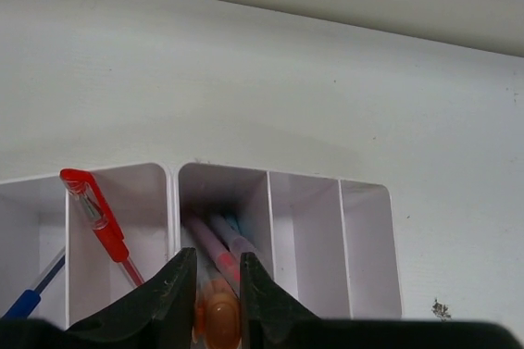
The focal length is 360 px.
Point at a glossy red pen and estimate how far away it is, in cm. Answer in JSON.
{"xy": [81, 183], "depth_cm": 16.4}
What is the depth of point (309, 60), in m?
0.322
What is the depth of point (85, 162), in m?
0.280
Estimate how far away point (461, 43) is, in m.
0.352
